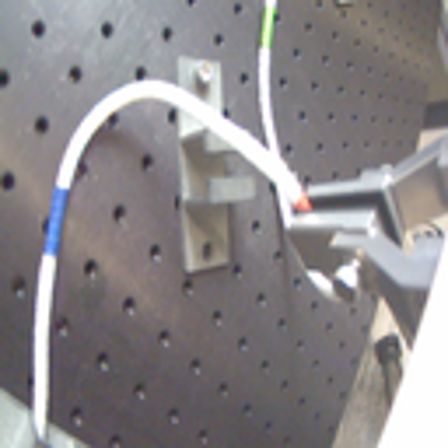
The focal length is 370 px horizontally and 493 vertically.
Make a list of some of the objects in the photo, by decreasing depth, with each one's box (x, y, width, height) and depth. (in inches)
black perforated board: [0, 0, 438, 448], 7.2 in
metal bracket: [178, 56, 78, 217], 6.8 in

